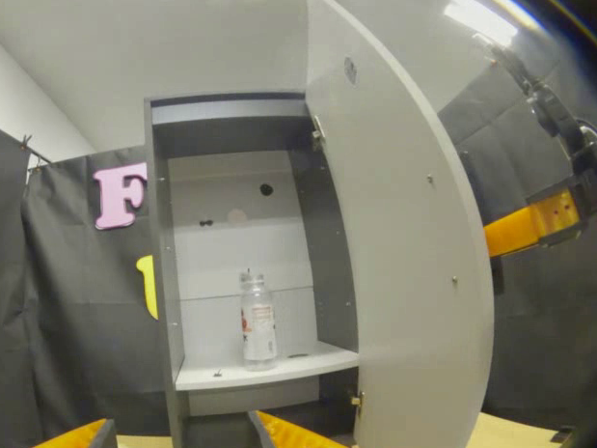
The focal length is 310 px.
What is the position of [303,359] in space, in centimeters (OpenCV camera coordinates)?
(0.8, 8.6, 16.3)

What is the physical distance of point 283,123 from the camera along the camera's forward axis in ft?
0.670

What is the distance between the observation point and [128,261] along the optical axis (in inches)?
12.55

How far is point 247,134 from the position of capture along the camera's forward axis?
0.215 meters

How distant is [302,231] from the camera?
0.827ft

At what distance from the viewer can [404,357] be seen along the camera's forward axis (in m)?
0.113

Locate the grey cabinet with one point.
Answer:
(160,291)

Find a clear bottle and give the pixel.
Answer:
(259, 321)

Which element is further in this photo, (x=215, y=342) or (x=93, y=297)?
(x=93, y=297)

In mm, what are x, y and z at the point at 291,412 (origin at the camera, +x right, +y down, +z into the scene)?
(9, 151, 188)

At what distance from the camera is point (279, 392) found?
0.206 meters

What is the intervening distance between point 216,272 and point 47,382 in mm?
241

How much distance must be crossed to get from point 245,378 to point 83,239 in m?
0.296

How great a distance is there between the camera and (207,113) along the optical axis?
6.88 inches

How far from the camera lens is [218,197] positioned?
0.794ft

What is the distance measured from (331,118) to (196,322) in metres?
0.179

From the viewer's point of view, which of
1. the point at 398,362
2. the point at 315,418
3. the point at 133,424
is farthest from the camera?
the point at 133,424

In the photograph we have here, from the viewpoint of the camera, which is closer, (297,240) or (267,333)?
(267,333)

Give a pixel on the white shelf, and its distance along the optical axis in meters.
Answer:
(223, 376), 0.136 meters

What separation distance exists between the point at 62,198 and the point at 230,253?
10.67 inches
